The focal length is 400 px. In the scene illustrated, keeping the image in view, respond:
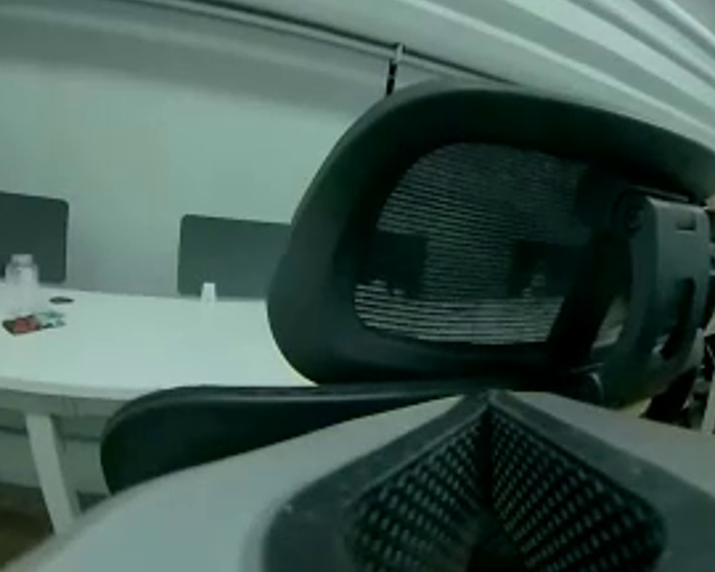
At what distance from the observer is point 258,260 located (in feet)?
4.01

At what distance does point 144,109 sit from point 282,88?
0.49 m

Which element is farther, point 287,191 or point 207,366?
point 287,191

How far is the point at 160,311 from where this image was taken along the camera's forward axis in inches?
42.62

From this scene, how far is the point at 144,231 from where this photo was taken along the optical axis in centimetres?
138.2

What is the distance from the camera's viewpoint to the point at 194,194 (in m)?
1.40

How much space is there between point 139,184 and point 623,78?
2.23m

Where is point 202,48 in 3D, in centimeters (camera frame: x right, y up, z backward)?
(-59.5, 80.9, -128.9)

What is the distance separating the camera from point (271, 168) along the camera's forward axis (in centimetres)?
144.8

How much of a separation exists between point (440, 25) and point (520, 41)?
401 millimetres

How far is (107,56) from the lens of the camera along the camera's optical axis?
1.21 meters

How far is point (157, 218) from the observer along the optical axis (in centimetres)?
138.6

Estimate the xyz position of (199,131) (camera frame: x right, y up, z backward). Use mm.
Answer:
(-575, 520, -1356)

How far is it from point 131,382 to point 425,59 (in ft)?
4.92

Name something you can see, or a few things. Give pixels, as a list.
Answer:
- backrest [501,266]

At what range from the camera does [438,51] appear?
1.43m
